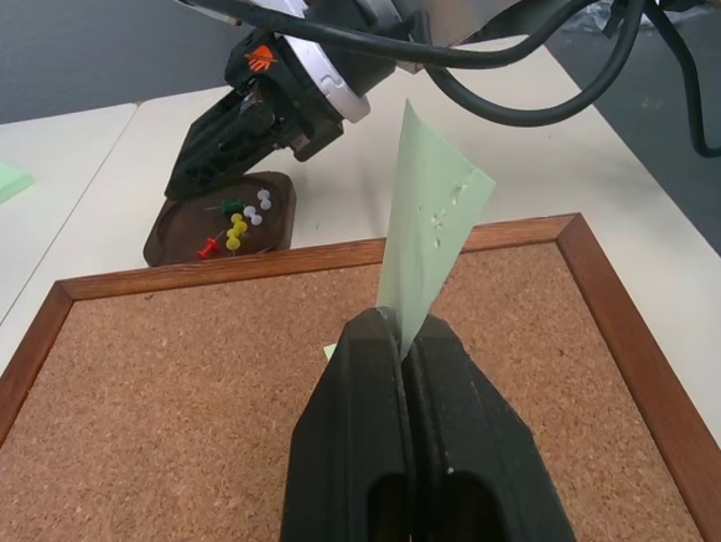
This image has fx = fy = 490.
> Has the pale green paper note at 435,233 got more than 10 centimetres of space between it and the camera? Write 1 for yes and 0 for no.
0
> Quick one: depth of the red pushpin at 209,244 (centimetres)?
29 centimetres from the camera.
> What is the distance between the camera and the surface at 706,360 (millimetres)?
The depth is 205 millimetres.
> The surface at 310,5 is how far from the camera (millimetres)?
Depth: 212 millimetres.
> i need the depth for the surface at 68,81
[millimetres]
About 676 millimetres from the camera.
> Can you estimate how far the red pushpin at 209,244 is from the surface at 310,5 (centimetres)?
It's about 14 centimetres.
